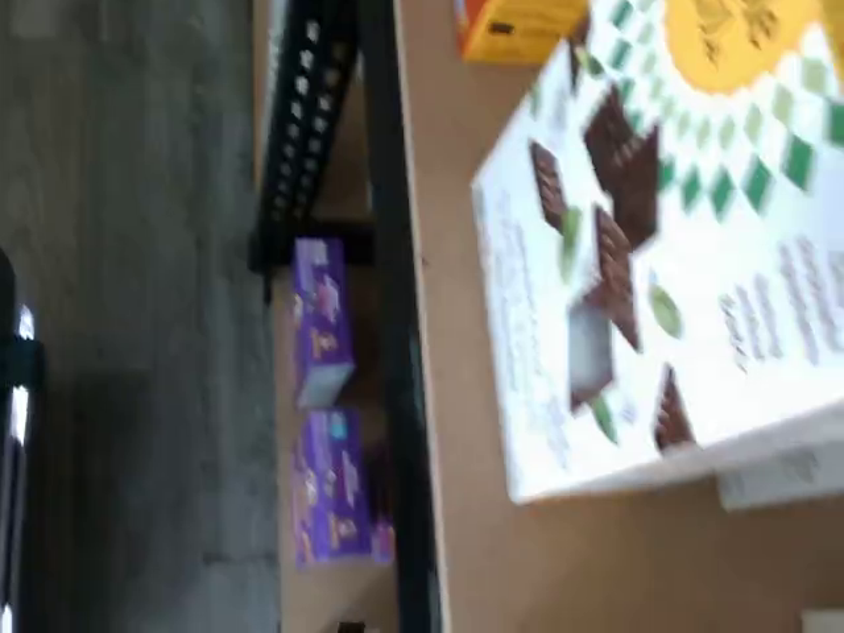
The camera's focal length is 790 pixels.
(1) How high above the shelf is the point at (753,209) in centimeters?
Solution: ~16.7 cm
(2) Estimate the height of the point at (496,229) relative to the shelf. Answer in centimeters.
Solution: ~2.4 cm
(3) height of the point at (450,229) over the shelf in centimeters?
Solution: ~0.0 cm
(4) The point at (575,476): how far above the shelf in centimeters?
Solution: ~6.0 cm
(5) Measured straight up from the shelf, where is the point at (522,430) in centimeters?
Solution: ~2.4 cm
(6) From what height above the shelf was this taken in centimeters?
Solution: ~29.9 cm
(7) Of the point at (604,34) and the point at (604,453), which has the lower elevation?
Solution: the point at (604,453)
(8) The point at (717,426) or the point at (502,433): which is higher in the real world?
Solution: the point at (717,426)
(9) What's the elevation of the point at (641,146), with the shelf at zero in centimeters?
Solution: ~13.2 cm
